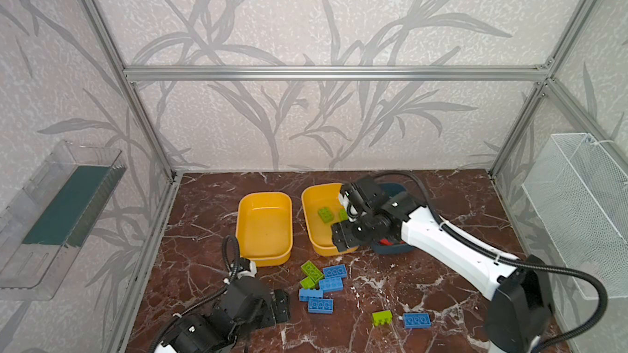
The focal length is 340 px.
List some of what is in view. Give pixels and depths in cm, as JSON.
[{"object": "blue lego", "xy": [315, 305], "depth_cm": 90.1}, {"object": "blue lego", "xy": [329, 283], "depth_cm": 93.9}, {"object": "blue lego", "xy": [332, 272], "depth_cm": 95.5}, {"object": "green lego", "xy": [313, 274], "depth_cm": 95.3}, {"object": "white wire mesh basket", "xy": [623, 249], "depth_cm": 61.3}]
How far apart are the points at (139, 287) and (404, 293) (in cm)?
74.7
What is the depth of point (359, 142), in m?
1.18
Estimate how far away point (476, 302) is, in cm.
92.0
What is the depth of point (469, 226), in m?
1.09
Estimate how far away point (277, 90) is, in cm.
102.7
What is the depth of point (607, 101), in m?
0.80
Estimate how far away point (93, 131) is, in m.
0.86
